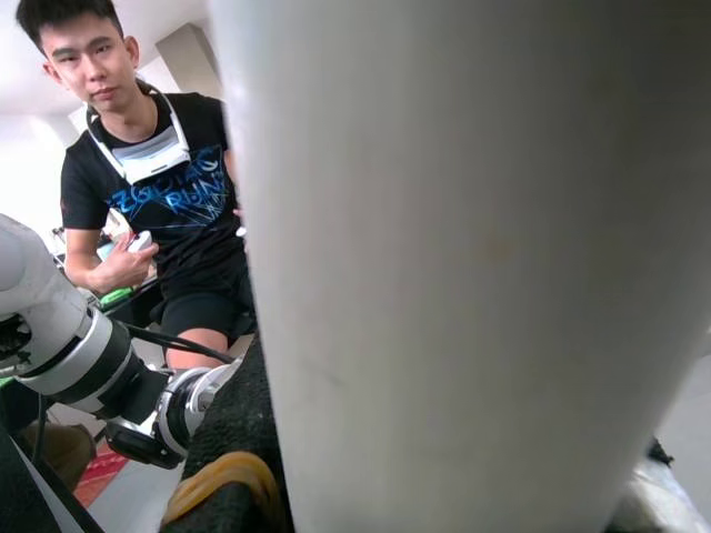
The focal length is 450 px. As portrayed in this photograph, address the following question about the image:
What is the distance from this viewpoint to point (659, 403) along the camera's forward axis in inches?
2.22

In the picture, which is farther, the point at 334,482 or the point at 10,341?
the point at 10,341

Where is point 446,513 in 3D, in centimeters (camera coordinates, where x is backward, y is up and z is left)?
(-6.6, -3.7, -1.3)

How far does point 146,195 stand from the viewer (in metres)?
1.124

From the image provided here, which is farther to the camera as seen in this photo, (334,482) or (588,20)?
(334,482)

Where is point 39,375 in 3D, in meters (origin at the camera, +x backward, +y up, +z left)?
(-0.292, -0.075, 0.206)

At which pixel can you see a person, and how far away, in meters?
(154,201), 1.130 meters

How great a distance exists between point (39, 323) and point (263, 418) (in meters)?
0.288

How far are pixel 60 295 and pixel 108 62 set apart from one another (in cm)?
81.9

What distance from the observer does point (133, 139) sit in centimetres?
107.8

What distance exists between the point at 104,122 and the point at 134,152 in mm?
90

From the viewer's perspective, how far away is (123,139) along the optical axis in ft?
3.539

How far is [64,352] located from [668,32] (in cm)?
34.8

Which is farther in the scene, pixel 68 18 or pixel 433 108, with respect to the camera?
pixel 68 18

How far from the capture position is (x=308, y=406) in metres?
0.058

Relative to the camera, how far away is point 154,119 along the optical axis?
1077 mm

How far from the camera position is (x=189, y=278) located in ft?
3.892

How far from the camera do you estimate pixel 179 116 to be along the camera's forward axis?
1105 millimetres
